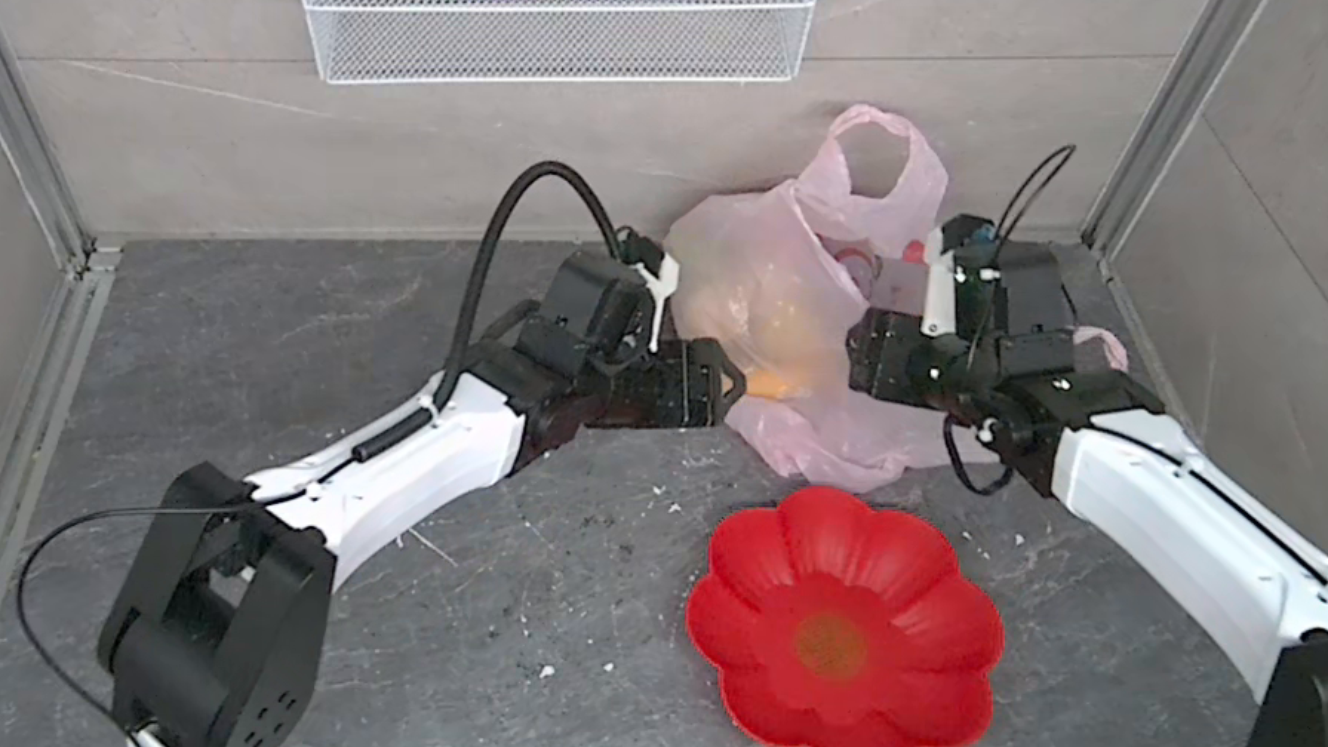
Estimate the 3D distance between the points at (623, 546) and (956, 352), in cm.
36.5
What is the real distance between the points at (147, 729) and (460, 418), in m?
0.230
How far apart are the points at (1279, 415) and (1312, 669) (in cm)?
65.9
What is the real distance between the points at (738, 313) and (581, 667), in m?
0.372
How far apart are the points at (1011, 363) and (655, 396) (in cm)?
24.6
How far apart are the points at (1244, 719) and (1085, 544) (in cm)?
17.9
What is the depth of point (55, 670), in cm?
52.0
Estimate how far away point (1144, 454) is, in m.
0.582
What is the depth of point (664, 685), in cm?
90.5
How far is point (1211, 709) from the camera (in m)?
0.894
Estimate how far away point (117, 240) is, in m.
1.248
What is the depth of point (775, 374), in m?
1.063
